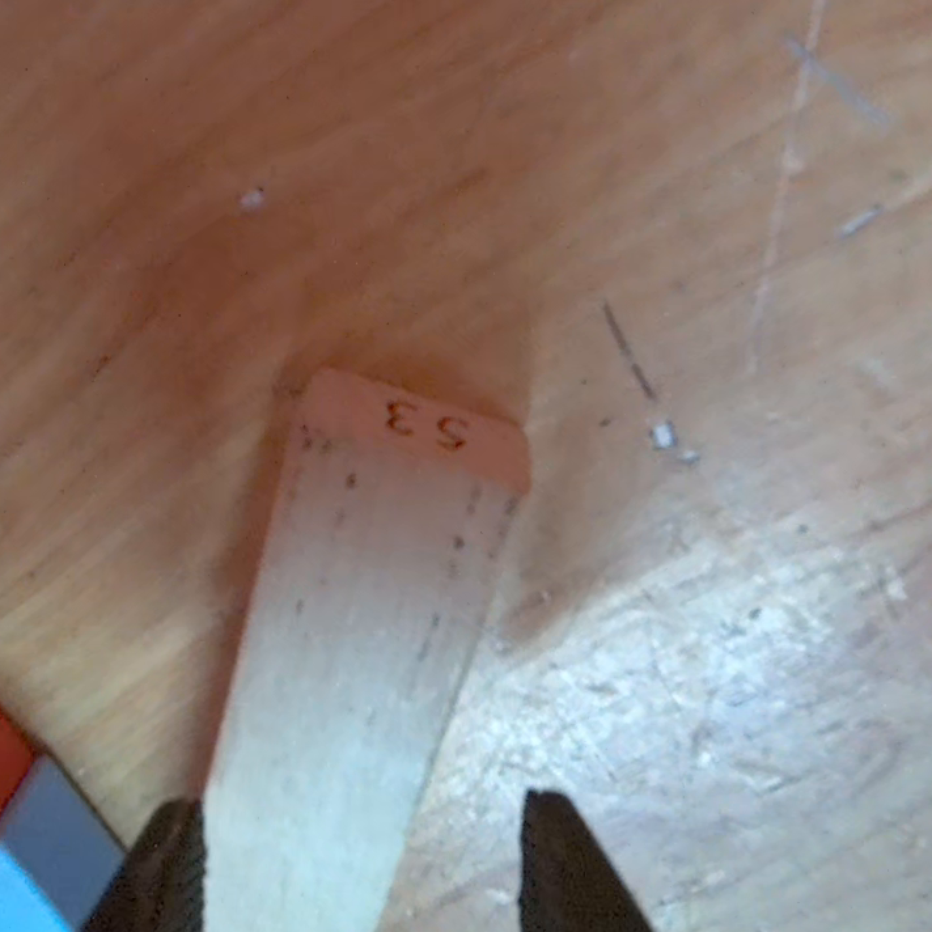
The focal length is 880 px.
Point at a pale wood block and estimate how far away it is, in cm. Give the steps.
Position in the image: (407, 475)
Edge pixels: (237, 661), (445, 727)
Size in pixels = sqrt((445 - 237)^2 + (727 - 661)^2) = 218 px
True size: about 2.4 cm
Distance from the camera = focal length * true size / size in pixels = 880 * 2.4 / 218 = 9.7 cm
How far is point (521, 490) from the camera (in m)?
0.091
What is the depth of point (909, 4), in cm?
8.1
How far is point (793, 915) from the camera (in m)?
0.116
